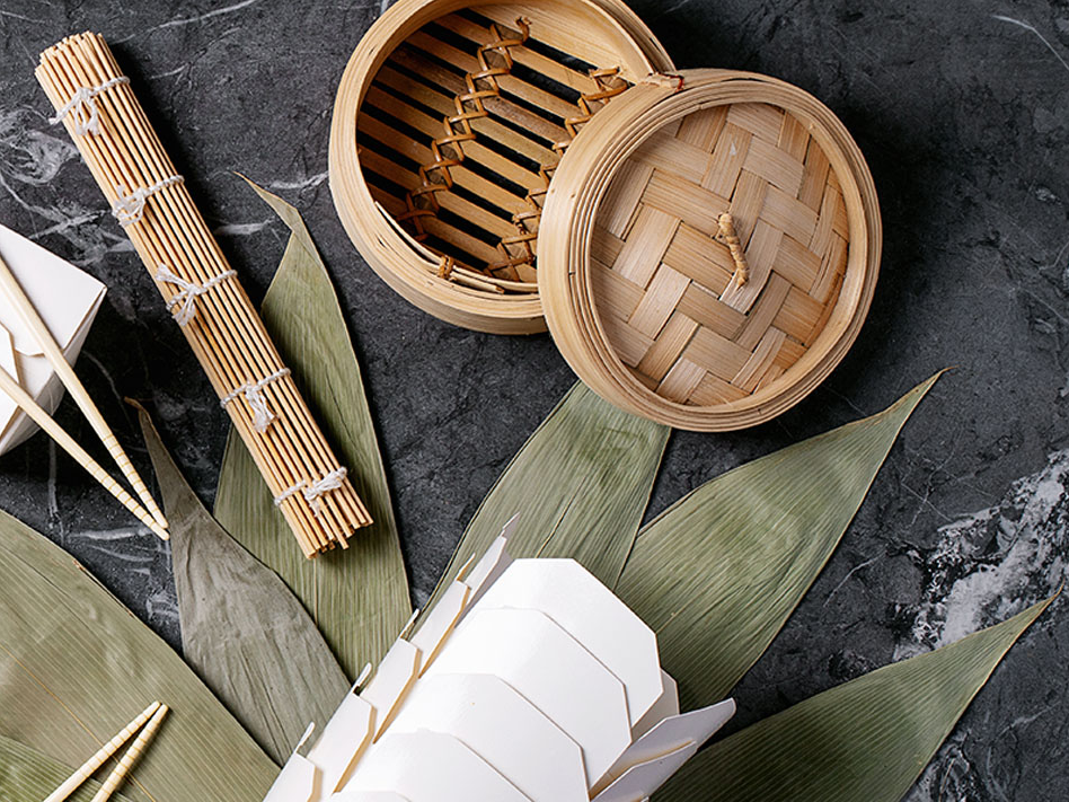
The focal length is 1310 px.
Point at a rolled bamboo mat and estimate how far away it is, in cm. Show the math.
Pixel: (200, 292)
Edges: (61, 41), (345, 544)
Span in the image = √((345 − 61)² + (544 − 41)²) = 578 px
Real span ≈ 25.4 cm
Depth = focal length × real span ÷ span in the image = 1310 × 25.4 ÷ 578 = 57.6 cm
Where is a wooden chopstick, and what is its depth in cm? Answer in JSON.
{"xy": [6, 283], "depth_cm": 51.8}
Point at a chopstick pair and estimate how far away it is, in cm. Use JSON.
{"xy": [6, 288], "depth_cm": 51.8}
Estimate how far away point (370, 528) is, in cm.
58.6
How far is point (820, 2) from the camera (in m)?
0.619
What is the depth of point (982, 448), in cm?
61.0
